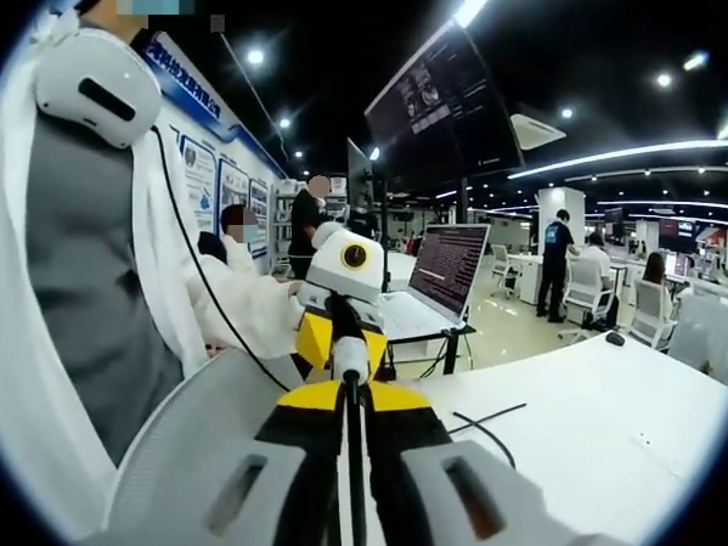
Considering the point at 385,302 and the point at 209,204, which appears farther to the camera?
the point at 209,204

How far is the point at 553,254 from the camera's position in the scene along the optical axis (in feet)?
8.77

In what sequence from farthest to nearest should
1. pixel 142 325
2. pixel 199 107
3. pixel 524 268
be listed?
pixel 524 268
pixel 199 107
pixel 142 325

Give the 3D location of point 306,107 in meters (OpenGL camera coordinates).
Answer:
(-0.785, 2.295, -2.964)

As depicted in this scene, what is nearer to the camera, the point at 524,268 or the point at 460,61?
the point at 460,61

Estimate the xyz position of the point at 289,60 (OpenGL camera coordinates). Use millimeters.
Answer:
(-781, 2272, -1949)

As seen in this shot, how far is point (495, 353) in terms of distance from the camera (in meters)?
2.13

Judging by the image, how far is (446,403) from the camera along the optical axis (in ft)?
1.62

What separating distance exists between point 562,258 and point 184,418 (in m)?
3.67

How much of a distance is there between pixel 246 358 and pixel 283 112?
12.256 feet

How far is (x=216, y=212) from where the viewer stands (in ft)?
7.54

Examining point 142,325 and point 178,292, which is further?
point 178,292

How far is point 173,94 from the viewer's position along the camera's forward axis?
1234 millimetres

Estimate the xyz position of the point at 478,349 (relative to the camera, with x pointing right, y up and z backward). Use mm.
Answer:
(1120, -752, -2258)

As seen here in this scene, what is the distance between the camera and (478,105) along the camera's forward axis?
400 millimetres

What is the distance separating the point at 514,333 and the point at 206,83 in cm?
437.3

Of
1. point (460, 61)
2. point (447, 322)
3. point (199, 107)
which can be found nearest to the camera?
point (460, 61)

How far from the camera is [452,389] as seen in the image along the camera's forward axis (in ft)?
1.78

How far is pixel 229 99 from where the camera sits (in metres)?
2.29

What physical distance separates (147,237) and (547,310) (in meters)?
4.02

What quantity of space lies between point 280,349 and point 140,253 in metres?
0.21

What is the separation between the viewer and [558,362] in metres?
0.58

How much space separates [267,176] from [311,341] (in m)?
4.41
